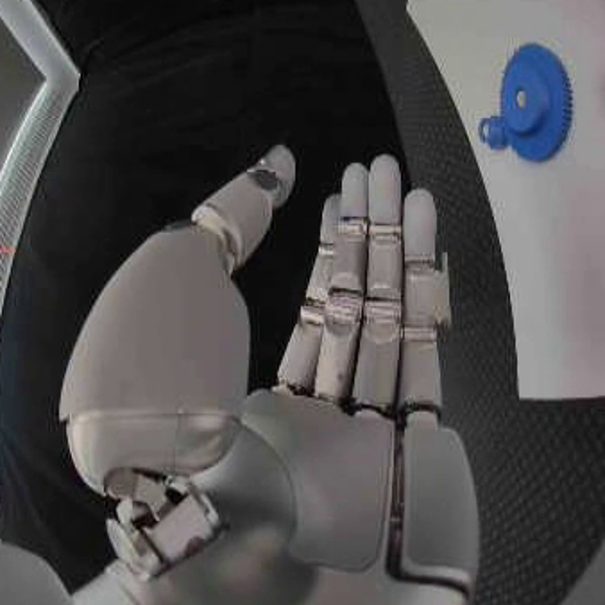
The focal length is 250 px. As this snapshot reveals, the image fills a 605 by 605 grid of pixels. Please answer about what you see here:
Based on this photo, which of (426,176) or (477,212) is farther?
(426,176)

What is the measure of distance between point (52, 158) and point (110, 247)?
828mm

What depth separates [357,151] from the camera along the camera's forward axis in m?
0.654

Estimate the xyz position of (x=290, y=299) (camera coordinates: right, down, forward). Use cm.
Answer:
(-2.8, -0.5, 58.6)

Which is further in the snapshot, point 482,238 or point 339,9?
point 339,9

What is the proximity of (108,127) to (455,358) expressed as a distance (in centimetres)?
133.3

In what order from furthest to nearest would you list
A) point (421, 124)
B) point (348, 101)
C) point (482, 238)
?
point (348, 101)
point (421, 124)
point (482, 238)

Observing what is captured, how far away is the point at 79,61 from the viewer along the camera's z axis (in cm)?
76.9

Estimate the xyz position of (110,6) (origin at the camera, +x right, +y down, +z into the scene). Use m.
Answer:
(-0.946, -1.184, 0.588)

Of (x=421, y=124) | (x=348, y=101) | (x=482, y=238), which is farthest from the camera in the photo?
(x=348, y=101)

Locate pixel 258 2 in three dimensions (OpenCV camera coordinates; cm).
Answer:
(-15.4, -105.5, 73.5)

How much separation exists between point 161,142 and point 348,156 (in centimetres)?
65.7

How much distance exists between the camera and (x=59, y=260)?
67.8cm

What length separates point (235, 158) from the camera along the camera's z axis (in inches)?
26.61

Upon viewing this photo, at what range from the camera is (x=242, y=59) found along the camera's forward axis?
2.397 feet

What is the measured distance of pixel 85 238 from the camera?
0.681m

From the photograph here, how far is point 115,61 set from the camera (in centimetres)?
82.3

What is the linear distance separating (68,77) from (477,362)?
206.2cm

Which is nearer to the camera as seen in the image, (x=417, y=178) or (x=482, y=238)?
(x=482, y=238)

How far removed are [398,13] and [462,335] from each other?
381 millimetres

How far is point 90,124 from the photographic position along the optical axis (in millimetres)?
771

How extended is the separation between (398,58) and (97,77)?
1.595 metres

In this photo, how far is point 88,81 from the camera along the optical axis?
83.2 cm
